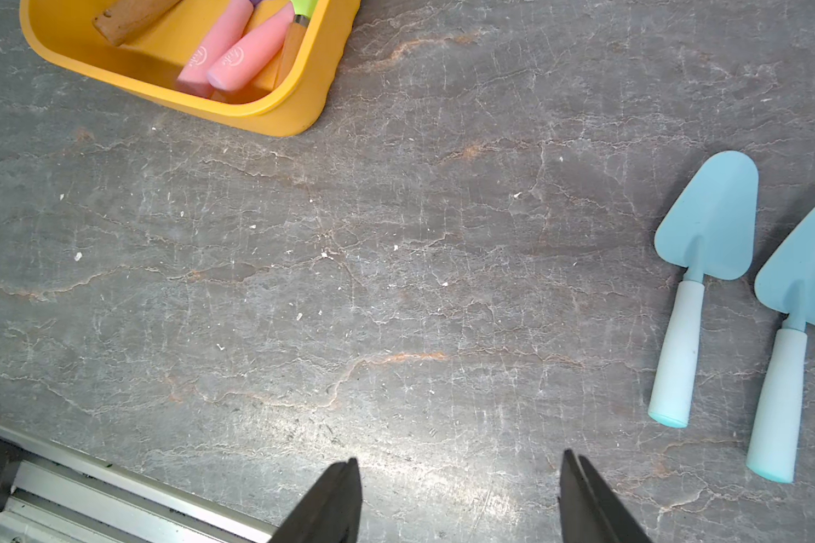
Prompt: teleop check: sideways distance from claw to the shovel at column 809, row 279?
Response: 27.2 centimeters right

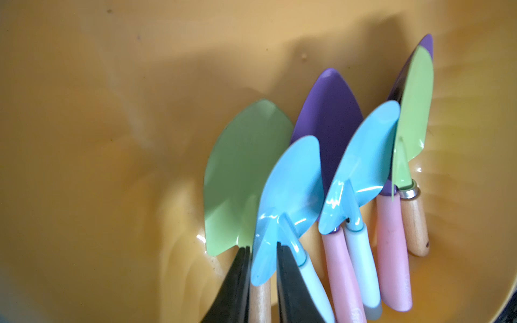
Prompt: teleop check: sideways distance from claw to the shovel at column 252, row 144?
Response: 0.6 centimeters left

